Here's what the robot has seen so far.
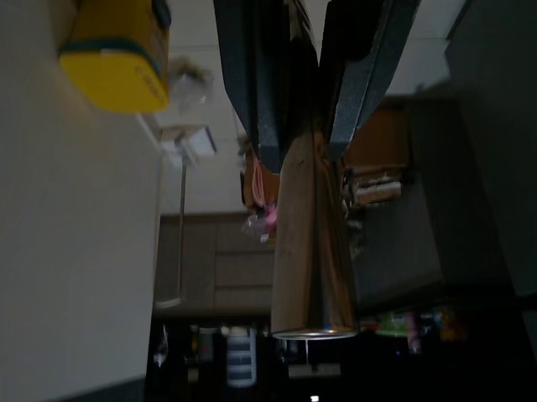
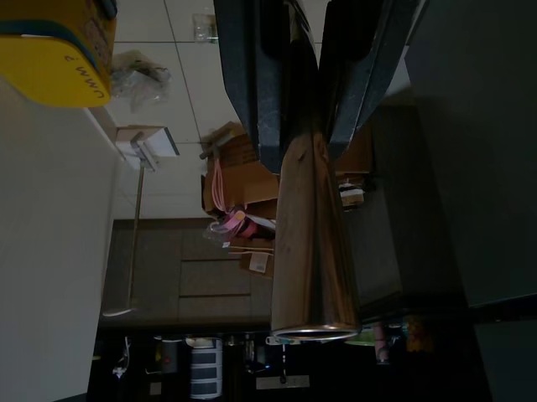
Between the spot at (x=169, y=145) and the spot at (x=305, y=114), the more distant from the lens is the spot at (x=169, y=145).
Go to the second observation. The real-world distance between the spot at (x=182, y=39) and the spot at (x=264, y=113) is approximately 97 centimeters.
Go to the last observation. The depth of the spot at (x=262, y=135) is 8 centimeters.
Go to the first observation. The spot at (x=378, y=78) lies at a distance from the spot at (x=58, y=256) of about 99 centimeters.
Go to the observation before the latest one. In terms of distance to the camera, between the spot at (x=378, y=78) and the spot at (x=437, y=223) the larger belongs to the spot at (x=437, y=223).
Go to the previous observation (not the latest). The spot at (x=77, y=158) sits 94 centimeters from the camera.
